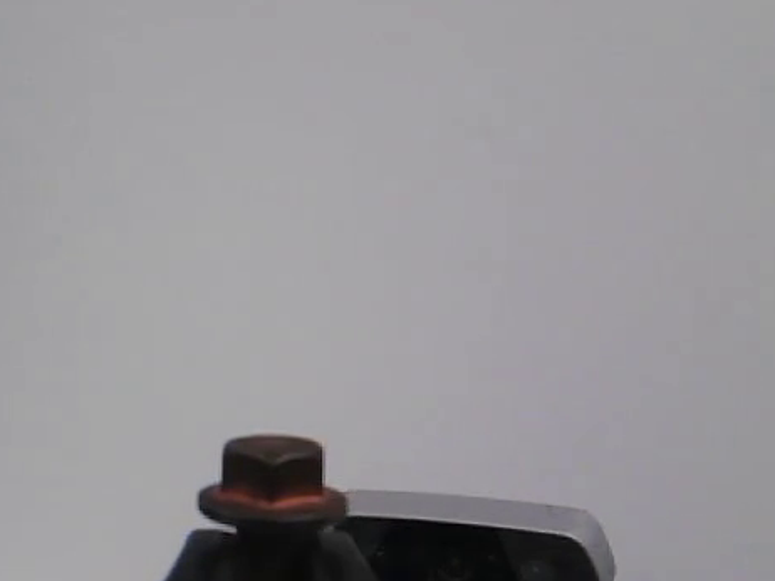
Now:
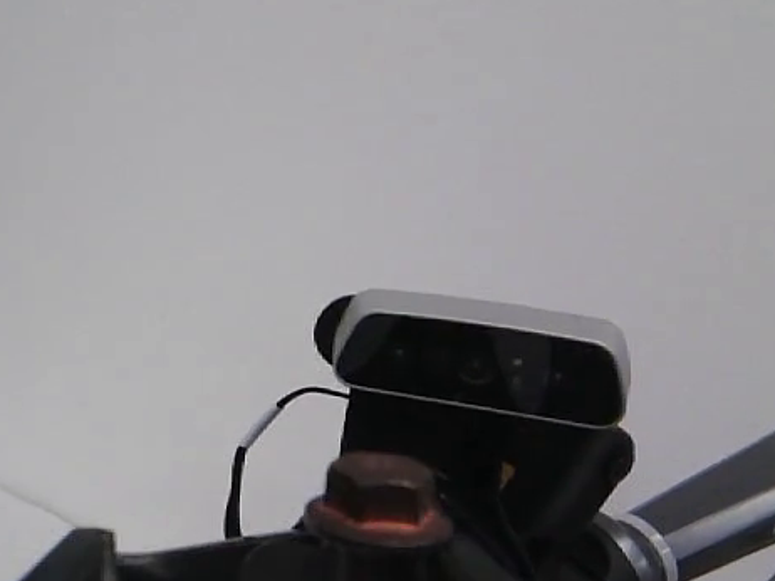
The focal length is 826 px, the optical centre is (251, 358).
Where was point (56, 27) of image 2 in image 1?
[65, 198]
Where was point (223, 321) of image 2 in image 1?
hidden
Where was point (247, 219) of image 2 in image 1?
[257, 359]
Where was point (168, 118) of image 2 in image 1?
[175, 271]
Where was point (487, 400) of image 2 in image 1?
moved
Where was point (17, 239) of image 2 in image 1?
[37, 397]
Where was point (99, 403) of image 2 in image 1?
[124, 556]
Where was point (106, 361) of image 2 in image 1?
[129, 512]
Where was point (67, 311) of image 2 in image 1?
[88, 464]
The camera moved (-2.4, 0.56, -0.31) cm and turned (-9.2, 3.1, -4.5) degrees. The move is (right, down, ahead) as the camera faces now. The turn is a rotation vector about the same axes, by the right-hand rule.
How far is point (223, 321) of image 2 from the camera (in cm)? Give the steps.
In image 1: hidden, so can't triangulate
Depth by eye ≈ 69.8 cm
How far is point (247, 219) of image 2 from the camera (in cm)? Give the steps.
In image 1: (257, 359)
Lens distortion: small
Without the rotation = (257, 359) rotated by (9.2, -3.1, 4.5) degrees = (217, 224)
Shift in x = 217 - 247 = -30 px
Pixels from centre = 217 - 251 = -34 px
Depth = (focal length × move right - pixels from centre × move ahead) / shift = (826 × (-2.4) - (-34) × (-0.31)) / (-30) = (-1982.4 - 10.54) / (-30) = -1992.94 / (-30) = 66.4 cm
